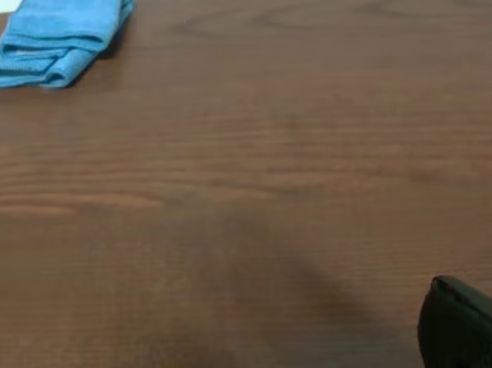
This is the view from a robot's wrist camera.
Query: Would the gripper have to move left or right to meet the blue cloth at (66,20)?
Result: left
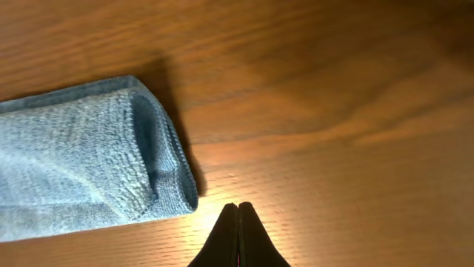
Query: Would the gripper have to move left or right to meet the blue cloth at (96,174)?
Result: left
